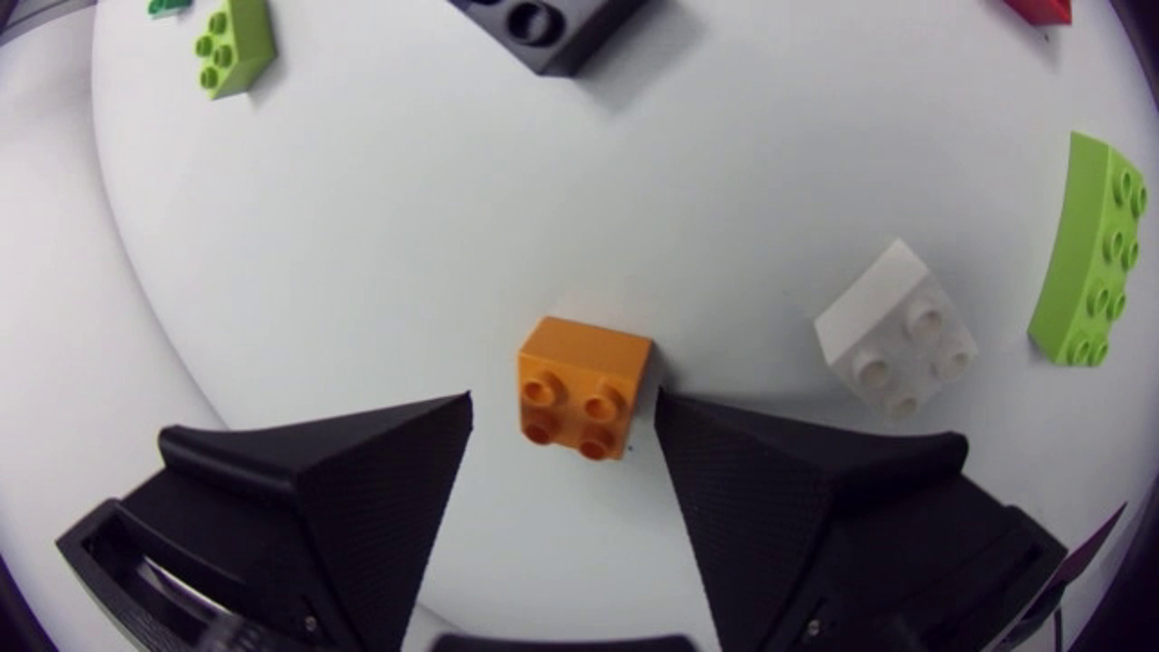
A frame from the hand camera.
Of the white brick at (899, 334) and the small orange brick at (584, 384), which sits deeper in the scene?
My answer is the small orange brick.
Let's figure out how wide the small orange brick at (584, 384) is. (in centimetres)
Around 3.1 centimetres across.
